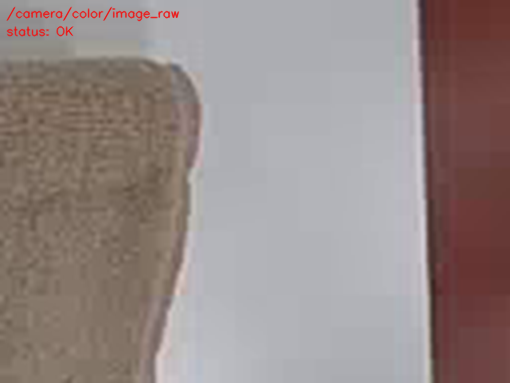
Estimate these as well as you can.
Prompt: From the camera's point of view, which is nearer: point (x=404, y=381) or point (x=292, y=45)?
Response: Point (x=292, y=45), I think.

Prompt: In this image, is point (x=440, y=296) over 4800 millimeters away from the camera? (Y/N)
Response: N

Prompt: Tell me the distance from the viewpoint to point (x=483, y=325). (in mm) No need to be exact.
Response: Looks like 2682 millimeters.

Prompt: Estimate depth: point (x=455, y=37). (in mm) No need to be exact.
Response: 2336 millimeters, roughly.

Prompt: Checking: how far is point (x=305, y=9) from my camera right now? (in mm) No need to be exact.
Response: It's roughly 421 millimeters from the lens.

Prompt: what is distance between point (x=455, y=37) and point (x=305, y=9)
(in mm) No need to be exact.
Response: The distance is about 2015 millimeters.

